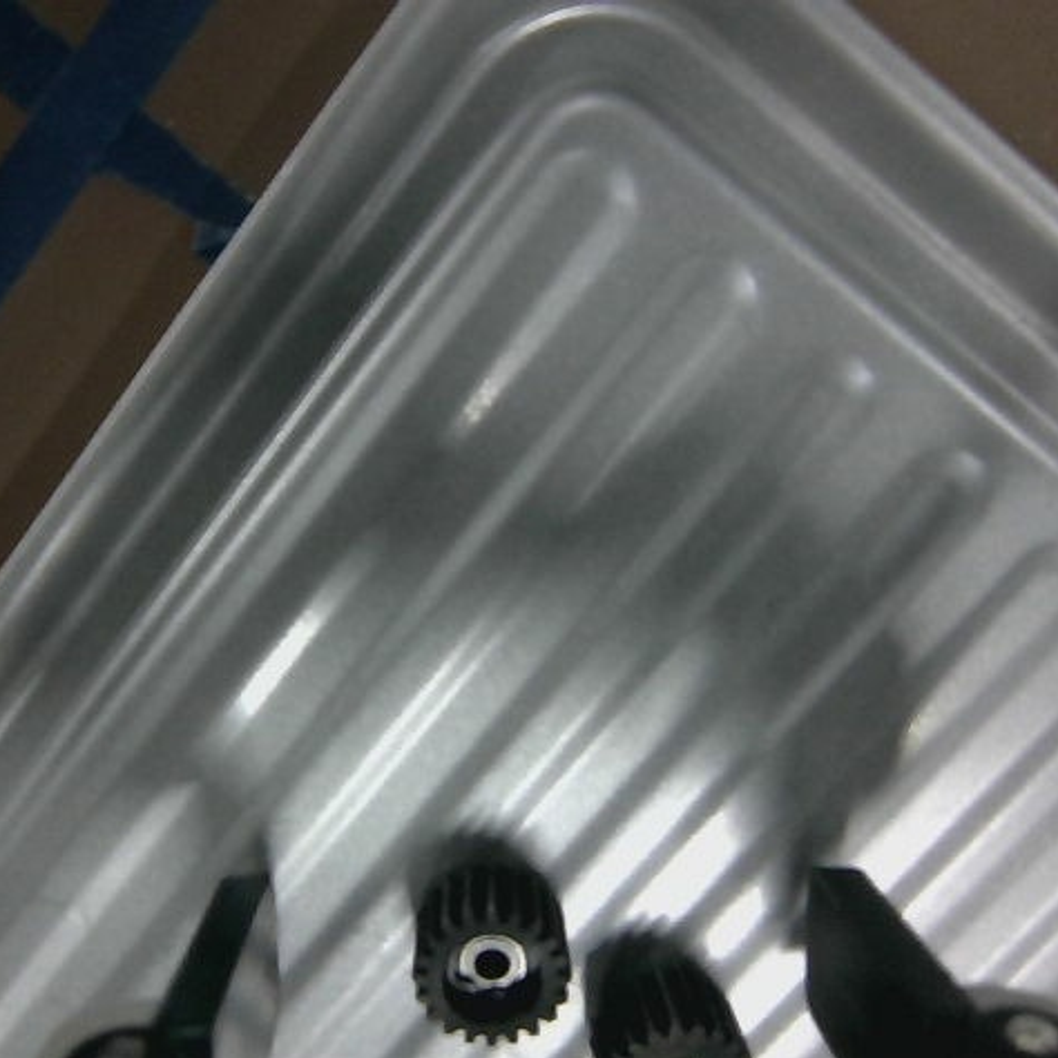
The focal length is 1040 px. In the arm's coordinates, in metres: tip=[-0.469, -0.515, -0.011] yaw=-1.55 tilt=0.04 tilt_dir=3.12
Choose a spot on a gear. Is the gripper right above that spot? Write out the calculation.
Gear: at (492, 954)
Spot straight below the gripper: (536, 909)
Offset right in the image ≈ -0.008 m
Offset up in the image ≈ 0.003 m
Image right, in the arm's axes = (cos(yaw), sin(yaw)) = (cos(-1.55), sin(-1.55)) = (0.021, -1.000)
Image up, in the arm's axes = (-sin(yaw), cos(yaw)) = (1.000, 0.021)
Move = offset right × image right + offset up × image up = -0.008 × (0.021, -1.000) + 0.003 × (1.000, 0.021) = (0.003, 0.008) m
Goal = tip + move = (-0.469, -0.515) + (0.003, 0.008) = (-0.466, -0.507) m
Length of the move = √(0.003² + 0.008²) = 0.009 m
Lined up (within 0.02 m)? 0.009 < 0.02, so yes
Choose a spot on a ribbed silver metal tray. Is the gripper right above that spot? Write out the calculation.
Ribbed silver metal tray: at (637, 478)
Spot straight below the gripper: (536, 909)
Offset right in the image ≈ 0.012 m
Offset up in the image ≈ 0.068 m
Image right, in the arm's axes = (cos(yaw), sin(yaw)) = (cos(-1.55), sin(-1.55)) = (0.021, -1.000)
Image up, in the arm's axes = (-sin(yaw), cos(yaw)) = (1.000, 0.021)
Move = offset right × image right + offset up × image up = 0.012 × (0.021, -1.000) + 0.068 × (1.000, 0.021) = (0.068, -0.011) m
Goal = tip + move = (-0.469, -0.515) + (0.068, -0.011) = (-0.401, -0.526) m
Length of the move = √(0.068² + (-0.011)²) = 0.069 m
Lined up (within 0.02 m)? 0.069 ≥ 0.02, so no
